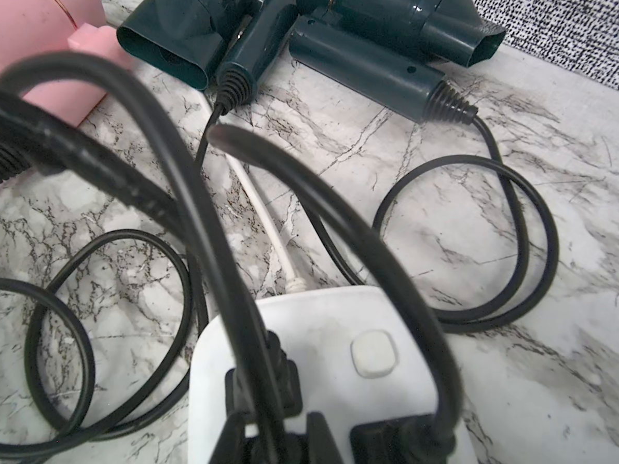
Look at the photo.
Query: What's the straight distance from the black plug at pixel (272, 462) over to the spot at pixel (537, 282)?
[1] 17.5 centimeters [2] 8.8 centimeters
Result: 1
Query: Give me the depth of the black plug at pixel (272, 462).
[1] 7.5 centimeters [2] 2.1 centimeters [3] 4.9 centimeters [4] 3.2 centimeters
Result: 1
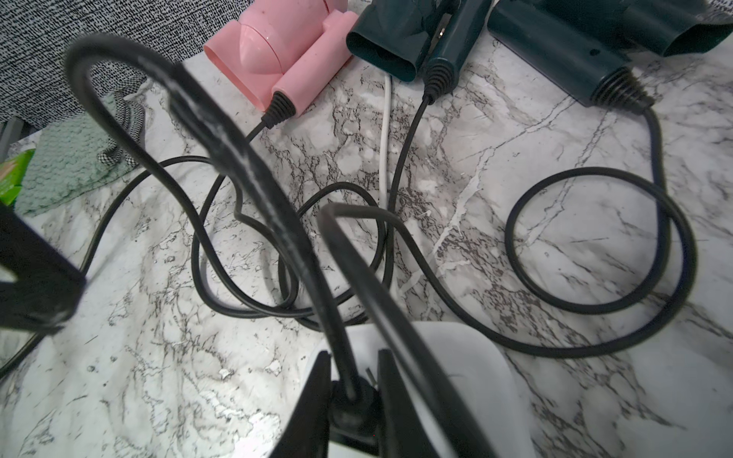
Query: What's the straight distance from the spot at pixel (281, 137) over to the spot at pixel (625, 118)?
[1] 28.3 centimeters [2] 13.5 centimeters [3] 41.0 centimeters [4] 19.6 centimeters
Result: 1
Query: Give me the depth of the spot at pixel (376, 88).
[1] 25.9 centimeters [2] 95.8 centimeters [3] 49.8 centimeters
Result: 1
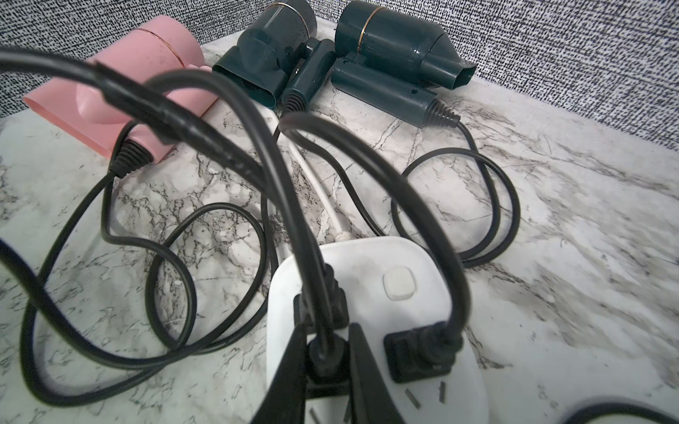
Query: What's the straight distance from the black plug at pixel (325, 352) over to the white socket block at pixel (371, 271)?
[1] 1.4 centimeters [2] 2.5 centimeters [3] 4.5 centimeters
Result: 3
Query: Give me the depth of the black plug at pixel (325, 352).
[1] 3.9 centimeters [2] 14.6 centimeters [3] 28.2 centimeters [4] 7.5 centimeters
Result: 4
